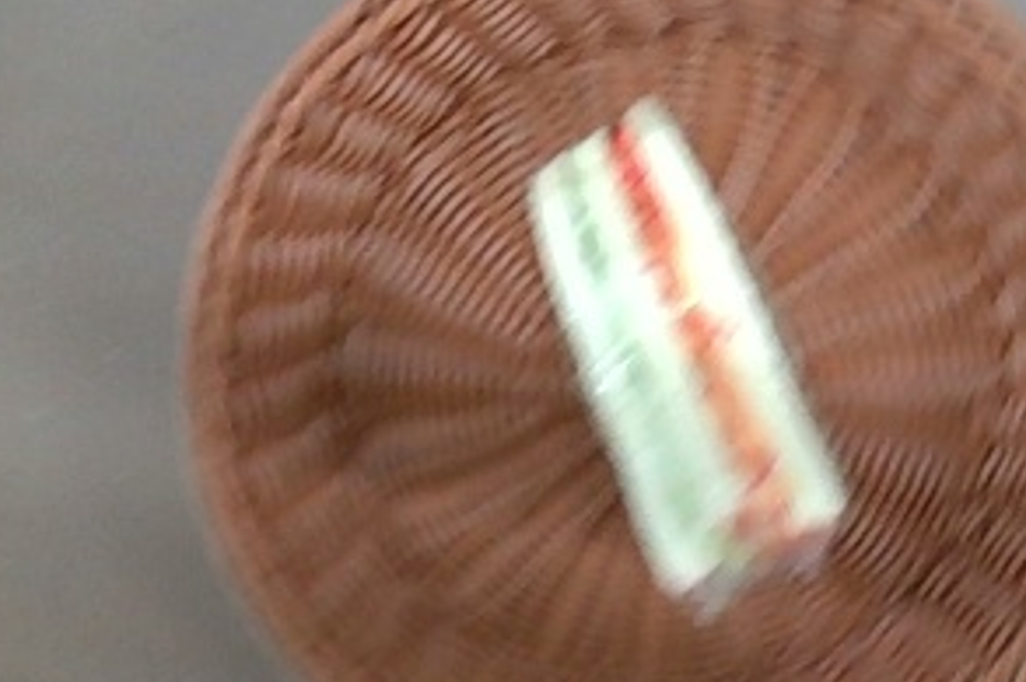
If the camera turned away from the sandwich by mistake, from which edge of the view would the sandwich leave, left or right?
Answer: Right
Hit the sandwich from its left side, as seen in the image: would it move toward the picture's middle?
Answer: No
